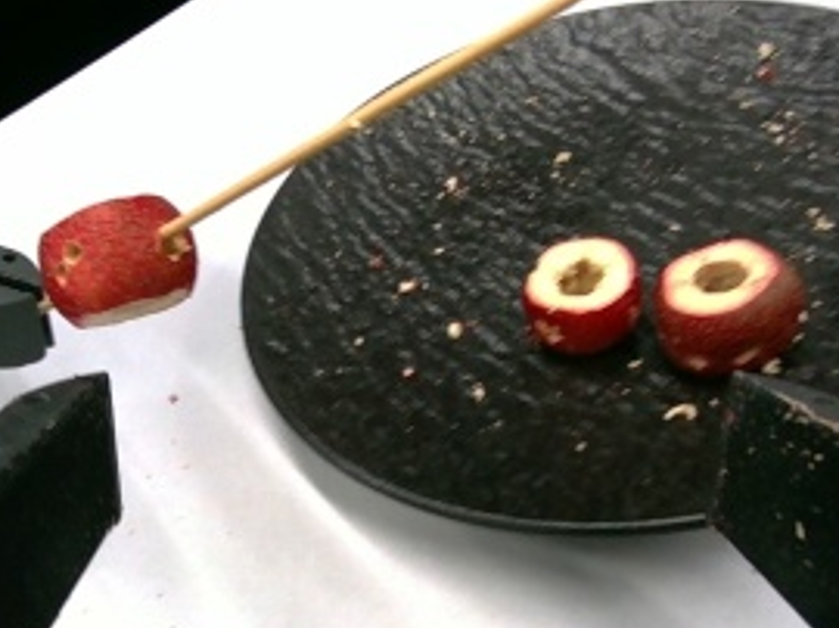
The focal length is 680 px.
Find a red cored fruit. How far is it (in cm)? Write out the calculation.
Pixel: (579, 284)
Endpoints: (523, 295), (638, 295)
Size in the image = 638 − 523 = 115 px
True size ≈ 2.7 cm
Distance = focal length × true size ÷ size in the image = 680 × 2.7 ÷ 115 = 16.0 cm
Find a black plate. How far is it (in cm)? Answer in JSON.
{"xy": [626, 132], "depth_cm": 22.2}
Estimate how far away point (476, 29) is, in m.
0.325
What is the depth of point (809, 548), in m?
0.078
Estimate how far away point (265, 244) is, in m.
0.231
